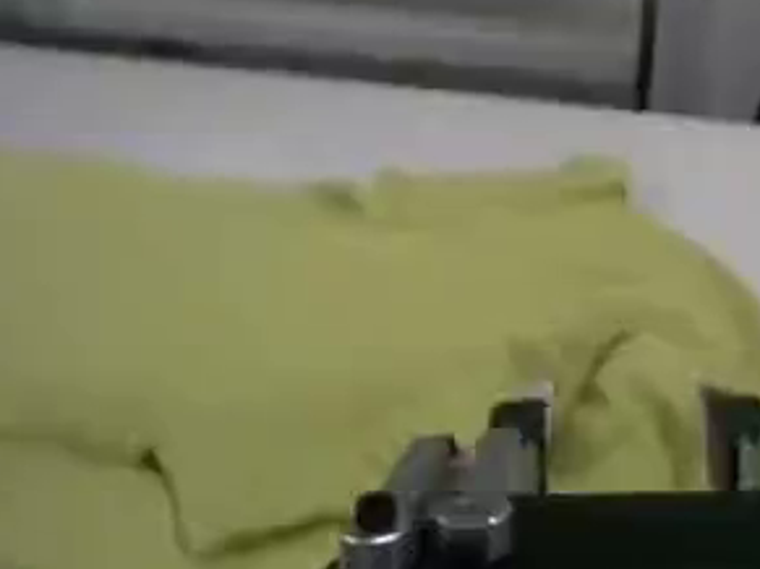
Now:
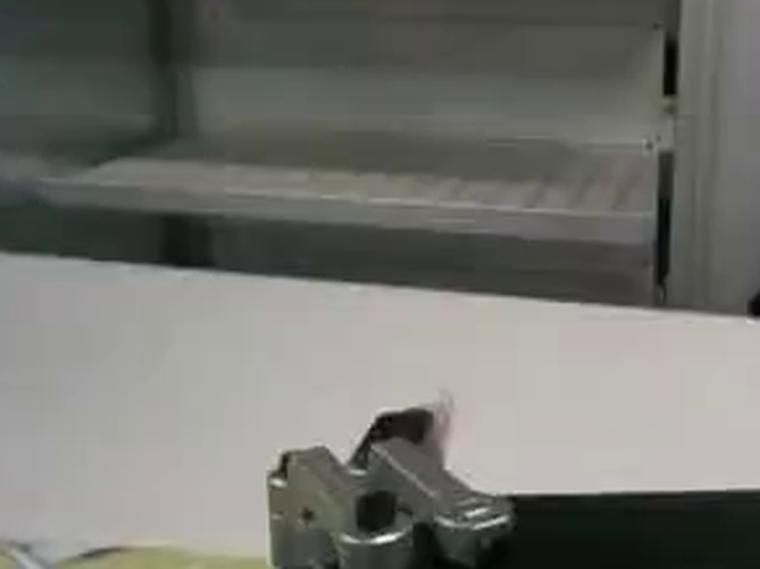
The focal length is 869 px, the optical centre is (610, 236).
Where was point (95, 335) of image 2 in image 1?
[80, 115]
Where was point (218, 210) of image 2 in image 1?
[203, 36]
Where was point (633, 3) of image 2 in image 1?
out of view
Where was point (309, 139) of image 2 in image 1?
out of view
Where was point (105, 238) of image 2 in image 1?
hidden
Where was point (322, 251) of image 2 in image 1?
hidden
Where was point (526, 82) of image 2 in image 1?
out of view
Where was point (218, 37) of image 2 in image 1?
out of view
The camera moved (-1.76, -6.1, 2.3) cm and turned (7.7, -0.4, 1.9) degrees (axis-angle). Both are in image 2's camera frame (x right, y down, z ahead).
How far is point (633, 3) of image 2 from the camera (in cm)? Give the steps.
Match in image 1: out of view, so can't triangulate
Depth by eye ≈ 141.7 cm
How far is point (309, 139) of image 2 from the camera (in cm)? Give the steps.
Match in image 1: out of view, so can't triangulate
Depth by eye ≈ 150.1 cm
